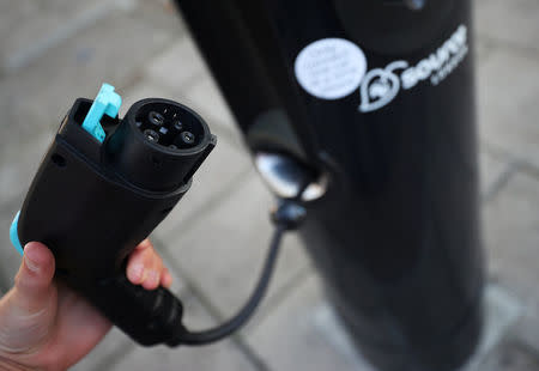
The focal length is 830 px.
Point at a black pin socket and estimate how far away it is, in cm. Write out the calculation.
Position in the image: (158, 145)
Opposite edges: (107, 158), (209, 132)
Size in pixels = sqrt((209 - 107)**2 + (158 - 132)**2) = 105 px
Physical size ~ 6.2 cm
Distance = focal length * physical size / size in pixels = 830 * 6.2 / 105 = 49.0 cm
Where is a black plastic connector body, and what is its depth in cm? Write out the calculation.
Position in the image: (115, 206)
Opposite edges: (103, 311), (137, 103)
Size in pixels = sqrt((137 - 103)**2 + (311 - 103)**2) = 211 px
Physical size ~ 13.0 cm
Distance = focal length * physical size / size in pixels = 830 * 13.0 / 211 = 51.1 cm
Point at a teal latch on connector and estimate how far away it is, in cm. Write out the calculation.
Position in the image: (101, 109)
Opposite edges: (91, 133), (113, 86)
Size in pixels = sqrt((113 - 91)**2 + (133 - 86)**2) = 52 px
Physical size ~ 3.0 cm
Distance = focal length * physical size / size in pixels = 830 * 3.0 / 52 = 47.9 cm
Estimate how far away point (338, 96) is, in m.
0.635
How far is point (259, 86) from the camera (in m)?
0.747
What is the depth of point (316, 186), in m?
0.740
